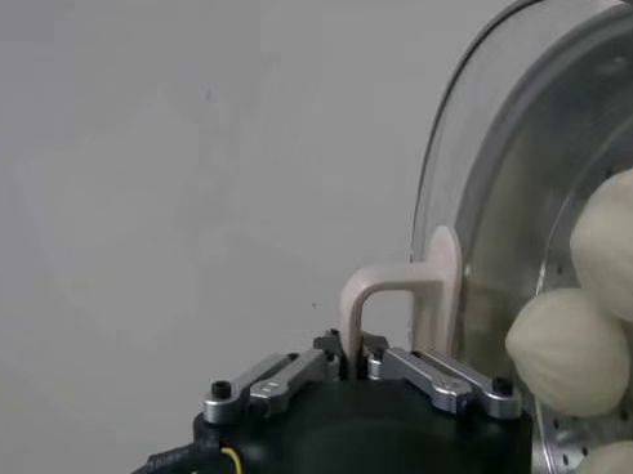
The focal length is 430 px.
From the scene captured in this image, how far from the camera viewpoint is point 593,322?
22.9cm

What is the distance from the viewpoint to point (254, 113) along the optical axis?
1.566 feet

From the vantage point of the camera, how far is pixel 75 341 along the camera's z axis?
1.716ft

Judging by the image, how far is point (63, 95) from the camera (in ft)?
1.586

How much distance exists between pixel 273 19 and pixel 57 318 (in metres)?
0.434

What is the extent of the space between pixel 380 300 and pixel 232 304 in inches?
6.96

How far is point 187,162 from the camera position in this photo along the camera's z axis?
488 millimetres

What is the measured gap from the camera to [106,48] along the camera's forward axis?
0.475m

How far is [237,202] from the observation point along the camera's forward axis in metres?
0.492

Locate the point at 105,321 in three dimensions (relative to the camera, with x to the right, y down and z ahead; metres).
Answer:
(-0.258, 0.103, 0.518)

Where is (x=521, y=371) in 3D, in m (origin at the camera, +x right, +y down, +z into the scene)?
(0.133, 0.087, 0.271)

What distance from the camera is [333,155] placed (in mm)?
480

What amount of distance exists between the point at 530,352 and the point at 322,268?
277mm

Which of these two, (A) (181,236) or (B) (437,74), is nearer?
(B) (437,74)

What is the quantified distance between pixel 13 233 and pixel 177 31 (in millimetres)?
306

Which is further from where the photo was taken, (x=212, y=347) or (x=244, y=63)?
(x=212, y=347)

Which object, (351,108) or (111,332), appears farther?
(111,332)

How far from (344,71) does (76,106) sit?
1.000 feet

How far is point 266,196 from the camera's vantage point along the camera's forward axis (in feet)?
1.606

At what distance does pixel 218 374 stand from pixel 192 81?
13.56 inches

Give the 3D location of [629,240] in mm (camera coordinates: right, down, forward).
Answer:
(133, 1, 177)
